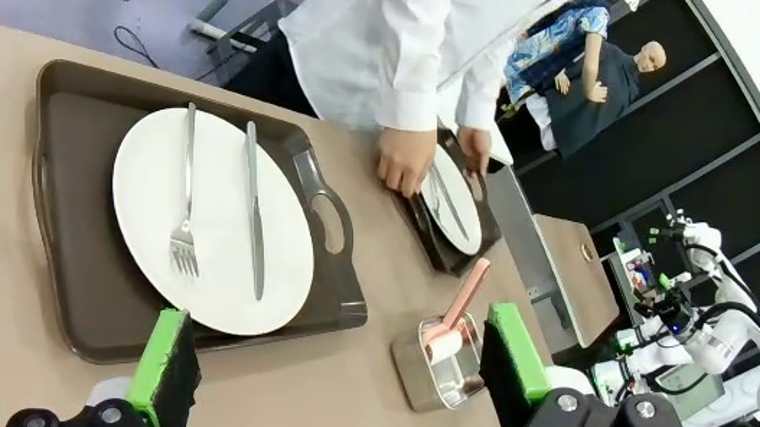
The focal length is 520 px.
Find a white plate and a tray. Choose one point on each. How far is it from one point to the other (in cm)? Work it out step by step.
White plate: at (219, 297), depth ≈ 48.6 cm
Tray: at (91, 106), depth ≈ 48.5 cm
Offset across the image ≈ 22.9 cm
Depth offset = 48.6 - 48.5 = 0.1 cm
Straight-line distance = √(offset across the image² + depth offset²) = √(22.9² + 0.1²) = 22.9 cm
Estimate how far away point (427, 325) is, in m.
0.672
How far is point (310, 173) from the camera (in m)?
0.705
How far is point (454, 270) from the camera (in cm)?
91.7
